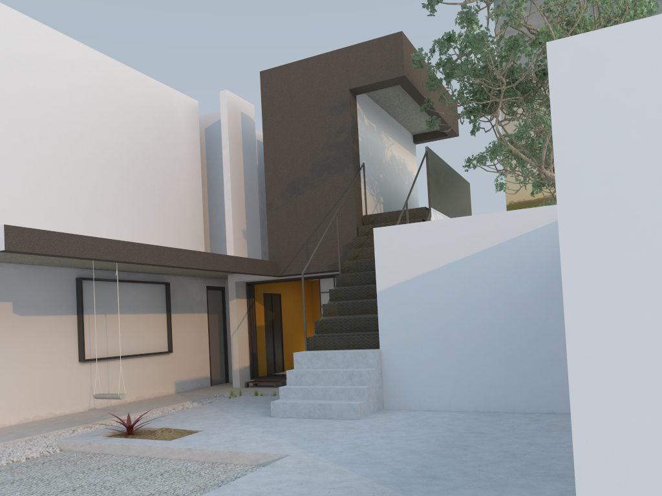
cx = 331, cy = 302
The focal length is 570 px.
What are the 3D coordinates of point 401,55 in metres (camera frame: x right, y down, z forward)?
(1.14, -3.99, 9.21)

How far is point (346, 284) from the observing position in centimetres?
855

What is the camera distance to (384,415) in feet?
21.5

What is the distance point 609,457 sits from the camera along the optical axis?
2306 mm

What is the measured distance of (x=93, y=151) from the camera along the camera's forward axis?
9.16 metres

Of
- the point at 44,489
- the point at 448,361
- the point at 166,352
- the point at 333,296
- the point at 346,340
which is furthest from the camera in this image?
the point at 166,352

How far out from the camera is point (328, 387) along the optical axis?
6.78 metres

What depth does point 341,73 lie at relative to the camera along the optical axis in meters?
9.69

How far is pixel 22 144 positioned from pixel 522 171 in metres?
11.9

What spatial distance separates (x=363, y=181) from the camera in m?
9.96

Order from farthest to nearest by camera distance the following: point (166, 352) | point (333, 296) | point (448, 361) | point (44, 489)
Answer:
point (166, 352), point (333, 296), point (448, 361), point (44, 489)

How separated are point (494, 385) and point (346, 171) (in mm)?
4758

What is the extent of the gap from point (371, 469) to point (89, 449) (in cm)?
327

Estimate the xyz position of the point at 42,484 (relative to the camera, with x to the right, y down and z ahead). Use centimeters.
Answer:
(-239, 151, 472)

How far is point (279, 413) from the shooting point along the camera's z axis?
22.3 feet

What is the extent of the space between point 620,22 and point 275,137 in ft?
18.6

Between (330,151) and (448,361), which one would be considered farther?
(330,151)

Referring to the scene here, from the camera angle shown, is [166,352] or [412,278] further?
[166,352]

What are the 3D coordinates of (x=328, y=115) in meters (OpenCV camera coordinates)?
(-0.04, -3.20, 9.79)

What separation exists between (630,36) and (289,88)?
853cm

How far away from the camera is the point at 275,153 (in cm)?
1025

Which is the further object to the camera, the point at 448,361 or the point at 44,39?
the point at 44,39

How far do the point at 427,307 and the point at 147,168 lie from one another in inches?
241
